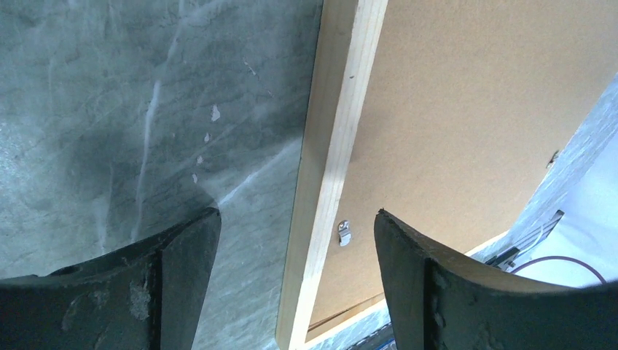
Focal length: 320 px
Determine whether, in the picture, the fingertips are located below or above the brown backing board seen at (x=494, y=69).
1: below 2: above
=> 1: below
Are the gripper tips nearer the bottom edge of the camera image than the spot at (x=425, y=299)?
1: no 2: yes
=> 1: no
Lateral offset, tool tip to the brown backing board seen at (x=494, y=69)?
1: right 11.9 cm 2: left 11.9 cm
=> 1: right 11.9 cm
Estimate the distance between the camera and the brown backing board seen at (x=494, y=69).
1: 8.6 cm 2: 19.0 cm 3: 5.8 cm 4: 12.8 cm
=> 2: 19.0 cm
